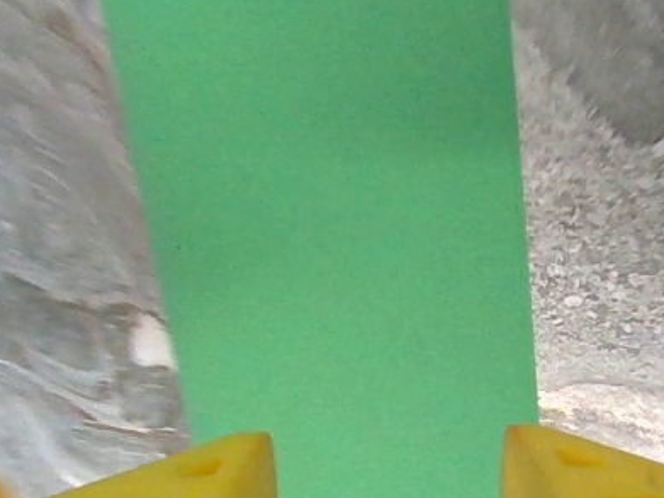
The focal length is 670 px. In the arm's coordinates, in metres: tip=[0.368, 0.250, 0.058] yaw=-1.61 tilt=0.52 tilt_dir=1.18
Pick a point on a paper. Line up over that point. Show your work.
Paper: at (330, 226)
Spot straight below the gripper: (503, 327)
Offset right in the image ≈ -0.041 m
Offset up in the image ≈ 0.016 m
Image right, in the arm's axes = (cos(yaw), sin(yaw)) = (cos(-1.61), sin(-1.61)) = (-0.039, -0.999)
Image up, in the arm's axes = (-sin(yaw), cos(yaw)) = (0.999, -0.039)
Move = offset right × image right + offset up × image up = -0.041 × (-0.039, -0.999) + 0.016 × (0.999, -0.039) = (0.018, 0.040) m
Target = tip + move = (0.368, 0.250) + (0.018, 0.040) = (0.386, 0.290) m
Distance to move = √(0.018² + 0.040²) = 0.044 m
Already lined up (within 0.02 m)? 0.044 ≥ 0.02, so no
